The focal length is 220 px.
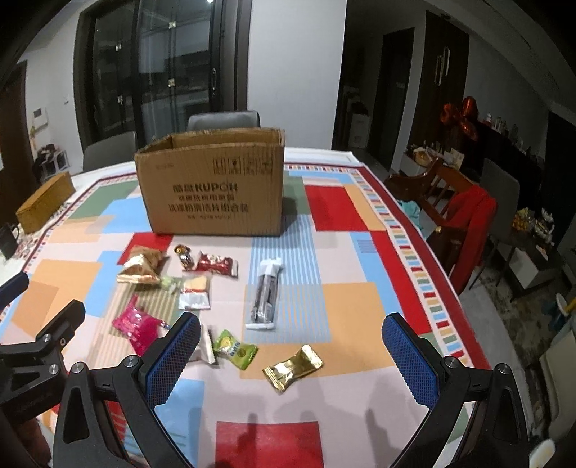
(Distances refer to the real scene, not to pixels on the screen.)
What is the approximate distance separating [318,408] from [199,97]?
172.0 cm

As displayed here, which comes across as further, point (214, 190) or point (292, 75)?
point (292, 75)

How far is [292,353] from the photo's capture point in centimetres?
22.0

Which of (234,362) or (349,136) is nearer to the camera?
(234,362)

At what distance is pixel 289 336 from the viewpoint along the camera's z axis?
0.235 m

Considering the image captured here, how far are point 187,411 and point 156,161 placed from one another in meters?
0.313

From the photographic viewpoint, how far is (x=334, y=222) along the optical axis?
0.400m

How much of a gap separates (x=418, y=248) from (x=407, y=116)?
248.4cm

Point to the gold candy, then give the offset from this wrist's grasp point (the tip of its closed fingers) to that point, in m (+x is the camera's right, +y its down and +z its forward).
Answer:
[292, 367], offset (0.000, 0.083, 0.071)

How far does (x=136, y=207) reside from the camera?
1.363ft

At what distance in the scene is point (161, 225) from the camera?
0.328m

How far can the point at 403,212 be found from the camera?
17.42 inches

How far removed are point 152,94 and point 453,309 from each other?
1.958m

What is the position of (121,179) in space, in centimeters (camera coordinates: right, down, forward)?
(-55.7, -22.4, 54.8)

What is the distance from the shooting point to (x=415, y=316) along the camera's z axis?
255 millimetres

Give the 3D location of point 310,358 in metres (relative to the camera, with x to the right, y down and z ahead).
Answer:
(0.020, 0.115, 0.210)

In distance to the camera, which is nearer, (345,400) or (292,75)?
(345,400)

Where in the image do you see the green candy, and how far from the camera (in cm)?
[235, 349], 20.7 cm

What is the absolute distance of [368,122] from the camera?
116.24 inches
